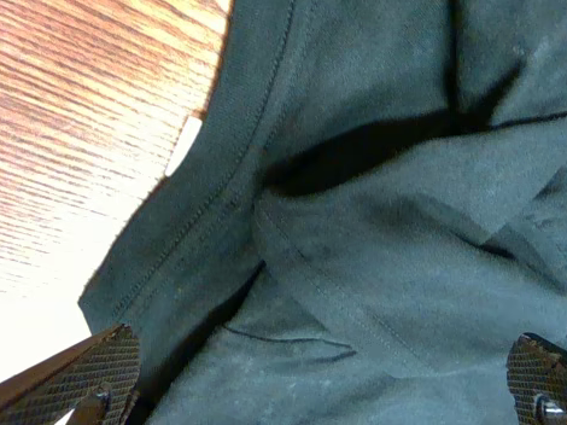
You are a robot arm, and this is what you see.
If the small white tag seen at (188, 133) switched sides relative to the gripper, would it end up on the camera's left? Answer: no
The fabric seen at (433, 197) gets reached by a sideways scan starting at the image centre if the scan goes which way, right or left? Answer: right
Which side border of the image, right or left, has less space between it and the fabric seen at (433, 197)? Answer: right
